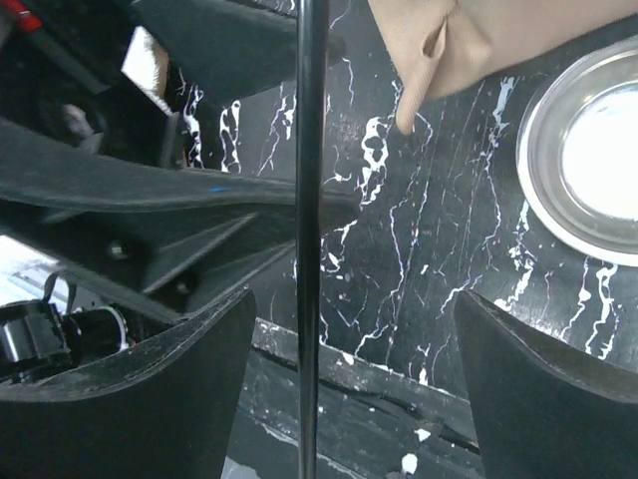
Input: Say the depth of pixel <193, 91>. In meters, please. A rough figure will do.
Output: About 0.47 meters.
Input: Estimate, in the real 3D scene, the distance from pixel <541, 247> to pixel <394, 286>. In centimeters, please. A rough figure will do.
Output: About 12 centimeters.
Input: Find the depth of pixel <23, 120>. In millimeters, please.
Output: About 154 millimeters.
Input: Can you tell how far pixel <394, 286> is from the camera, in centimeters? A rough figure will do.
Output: About 35 centimeters.
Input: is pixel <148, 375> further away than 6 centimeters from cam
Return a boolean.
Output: True
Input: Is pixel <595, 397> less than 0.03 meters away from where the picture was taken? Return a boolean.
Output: False
